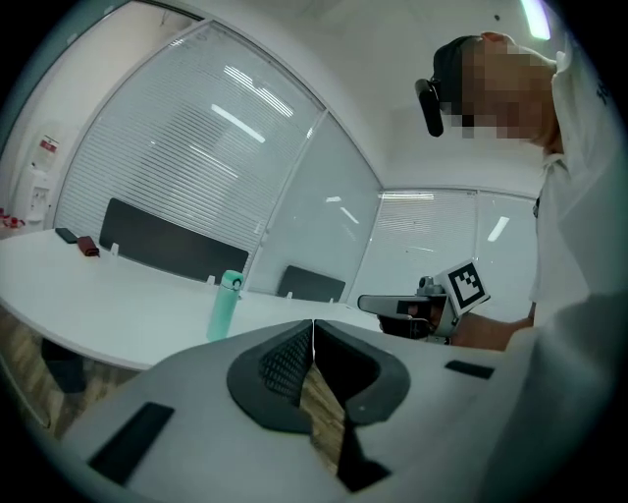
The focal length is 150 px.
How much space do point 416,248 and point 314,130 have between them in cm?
149.7

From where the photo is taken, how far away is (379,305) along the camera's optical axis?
18.4cm

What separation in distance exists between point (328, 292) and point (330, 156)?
4.177ft

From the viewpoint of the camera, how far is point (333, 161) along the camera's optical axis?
3.969 feet

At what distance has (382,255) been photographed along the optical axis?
1644 mm

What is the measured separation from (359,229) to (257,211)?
1168mm

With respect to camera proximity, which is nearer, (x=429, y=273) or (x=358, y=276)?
(x=429, y=273)

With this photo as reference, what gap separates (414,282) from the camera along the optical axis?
1313 millimetres

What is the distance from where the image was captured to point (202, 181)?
2.082ft

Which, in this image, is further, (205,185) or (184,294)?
(205,185)

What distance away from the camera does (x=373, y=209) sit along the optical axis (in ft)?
5.863

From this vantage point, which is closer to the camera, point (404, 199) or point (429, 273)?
point (429, 273)

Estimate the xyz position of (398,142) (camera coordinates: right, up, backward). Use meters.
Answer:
(1.331, 1.668, -1.832)

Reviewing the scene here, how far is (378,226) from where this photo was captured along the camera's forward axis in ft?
5.858

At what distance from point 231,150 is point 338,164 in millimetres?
923

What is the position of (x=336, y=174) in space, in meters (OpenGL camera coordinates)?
(0.205, 0.687, -1.258)

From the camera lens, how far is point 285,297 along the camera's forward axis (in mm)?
1103

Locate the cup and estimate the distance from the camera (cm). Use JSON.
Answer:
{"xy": [226, 310], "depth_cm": 35.9}
